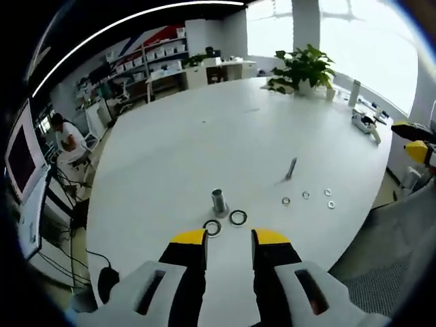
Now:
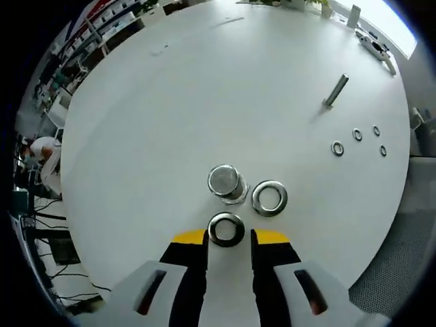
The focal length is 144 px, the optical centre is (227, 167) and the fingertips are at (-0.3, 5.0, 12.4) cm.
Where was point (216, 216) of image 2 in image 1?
[208, 221]
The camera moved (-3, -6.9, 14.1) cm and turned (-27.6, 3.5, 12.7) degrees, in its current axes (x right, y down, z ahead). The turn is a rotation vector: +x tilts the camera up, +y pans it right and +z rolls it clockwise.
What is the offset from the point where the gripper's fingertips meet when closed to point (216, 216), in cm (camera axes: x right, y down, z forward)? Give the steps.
Same point in image 1: (208, 221)
Lens distortion: small
Without the rotation = (208, 221) rotated by (27.6, -3.5, -12.7) degrees = (205, 153)
Parallax in y = 153 - 216 = -63 px
Pixels from centre = 153 - 167 = -14 px
Depth = (focal length * move down - pixels from centre * move ahead) / parallax = (144 * (-6.9) - (-14) * 14.1) / (-63) = (-993.6 - (-197.4)) / (-63) = -796.2 / (-63) = 12.6 cm
Right of the camera: about -1.0 cm
Down from the camera: about 4.5 cm
Offset = (right, down, depth) - fingertips = (-1.0, 4.5, 12.6) - (-0.3, 5.0, 12.4) = (-0.7, -0.5, 0.2) cm
Between the fingers? yes
